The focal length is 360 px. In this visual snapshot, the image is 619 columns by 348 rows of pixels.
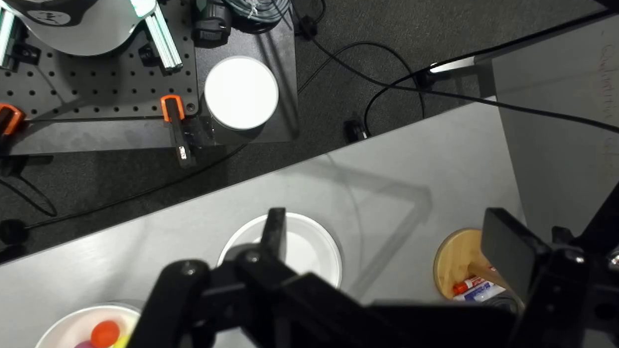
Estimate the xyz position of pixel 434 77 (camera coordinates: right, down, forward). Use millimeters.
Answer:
(541, -417, 1570)

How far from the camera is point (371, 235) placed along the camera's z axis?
70.4cm

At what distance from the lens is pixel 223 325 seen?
0.381 ft

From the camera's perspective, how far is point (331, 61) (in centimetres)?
148.6

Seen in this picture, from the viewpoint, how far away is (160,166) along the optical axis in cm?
130.9

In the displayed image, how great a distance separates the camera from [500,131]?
0.77m

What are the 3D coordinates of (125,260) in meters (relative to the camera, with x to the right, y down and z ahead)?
(-0.301, 0.141, 0.599)

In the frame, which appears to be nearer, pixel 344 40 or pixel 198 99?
pixel 198 99

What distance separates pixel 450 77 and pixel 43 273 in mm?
1572

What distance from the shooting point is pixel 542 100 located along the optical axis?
3.859 feet

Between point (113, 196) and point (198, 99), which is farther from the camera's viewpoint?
point (113, 196)

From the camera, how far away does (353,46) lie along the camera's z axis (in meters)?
1.52

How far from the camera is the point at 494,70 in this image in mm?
1424

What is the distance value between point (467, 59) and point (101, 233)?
1430 millimetres

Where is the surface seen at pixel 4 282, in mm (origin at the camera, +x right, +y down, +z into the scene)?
(-464, 166, 559)

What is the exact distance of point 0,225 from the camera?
1.16 metres

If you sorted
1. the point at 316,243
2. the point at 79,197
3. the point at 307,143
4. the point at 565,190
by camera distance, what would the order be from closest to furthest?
the point at 316,243 < the point at 565,190 < the point at 79,197 < the point at 307,143

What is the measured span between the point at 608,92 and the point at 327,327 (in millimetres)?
1193

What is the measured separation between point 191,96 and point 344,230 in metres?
0.36

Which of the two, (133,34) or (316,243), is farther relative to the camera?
(316,243)

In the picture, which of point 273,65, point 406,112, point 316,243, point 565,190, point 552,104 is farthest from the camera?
point 406,112

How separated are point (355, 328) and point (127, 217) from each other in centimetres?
139.4

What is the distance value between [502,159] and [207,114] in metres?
0.61
